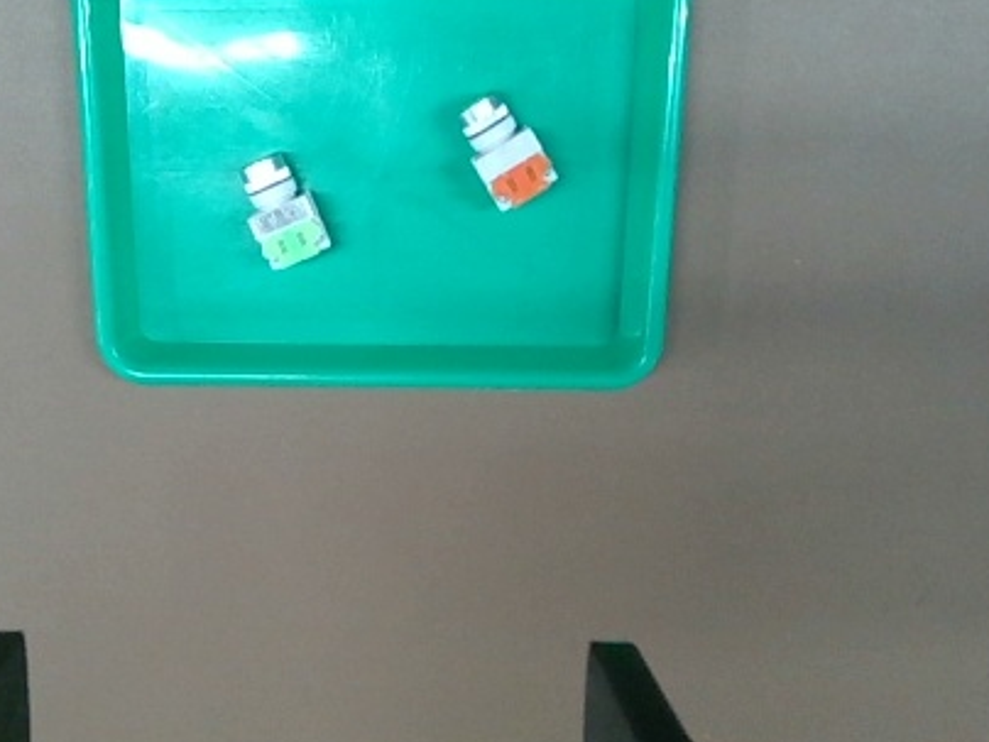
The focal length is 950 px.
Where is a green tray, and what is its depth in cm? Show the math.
Position in the image: (336, 57)
Edge pixels: (86, 162), (676, 162)
Size in pixels = 676 - 86 = 590 px
Actual size ≈ 33.7 cm
Distance = focal length × actual size / size in pixels = 950 × 33.7 / 590 = 54.3 cm
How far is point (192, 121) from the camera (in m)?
0.558
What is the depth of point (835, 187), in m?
0.559
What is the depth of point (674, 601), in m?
0.634
